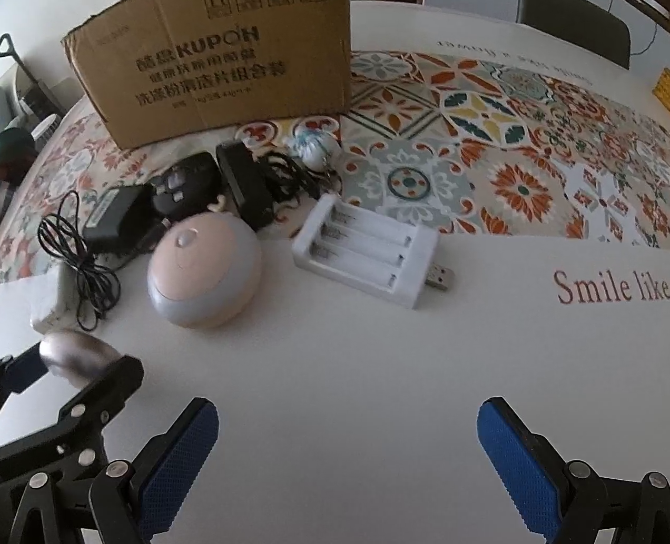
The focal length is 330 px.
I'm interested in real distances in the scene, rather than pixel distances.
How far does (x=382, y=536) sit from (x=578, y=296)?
0.619 feet

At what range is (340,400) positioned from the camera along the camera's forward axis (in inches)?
6.04

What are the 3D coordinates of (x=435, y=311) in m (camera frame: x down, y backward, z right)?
(0.021, -0.173, 0.056)

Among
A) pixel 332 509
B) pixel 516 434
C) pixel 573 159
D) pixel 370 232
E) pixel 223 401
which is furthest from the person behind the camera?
pixel 573 159

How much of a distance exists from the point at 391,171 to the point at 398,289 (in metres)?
0.101

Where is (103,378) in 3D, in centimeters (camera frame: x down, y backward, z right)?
(4.3, -11.1, -10.4)

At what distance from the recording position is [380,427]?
146 millimetres

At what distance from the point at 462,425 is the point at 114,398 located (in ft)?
0.551

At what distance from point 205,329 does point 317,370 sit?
0.071m

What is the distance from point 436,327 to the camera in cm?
16.9

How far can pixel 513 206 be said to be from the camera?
0.679 ft

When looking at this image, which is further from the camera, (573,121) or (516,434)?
(573,121)

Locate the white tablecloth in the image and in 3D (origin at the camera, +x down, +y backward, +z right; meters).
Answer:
(368, 394), at (0.061, -0.154, 0.017)

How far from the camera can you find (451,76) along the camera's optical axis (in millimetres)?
302

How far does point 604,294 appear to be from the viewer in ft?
0.561

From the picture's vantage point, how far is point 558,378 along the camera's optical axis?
5.85 inches

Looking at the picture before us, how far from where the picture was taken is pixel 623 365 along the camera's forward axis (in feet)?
0.480

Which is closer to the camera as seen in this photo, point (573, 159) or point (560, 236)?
point (560, 236)
